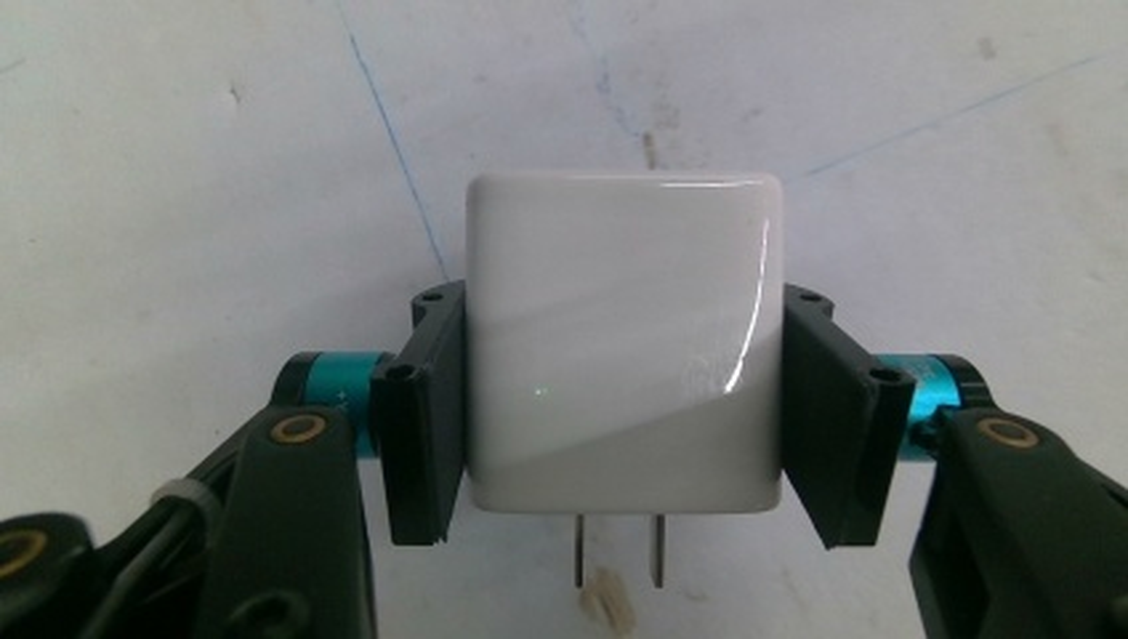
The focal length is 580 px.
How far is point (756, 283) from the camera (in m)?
0.090
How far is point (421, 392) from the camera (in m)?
0.074
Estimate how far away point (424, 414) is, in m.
0.075
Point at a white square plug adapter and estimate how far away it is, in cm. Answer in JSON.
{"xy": [623, 264], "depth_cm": 8.9}
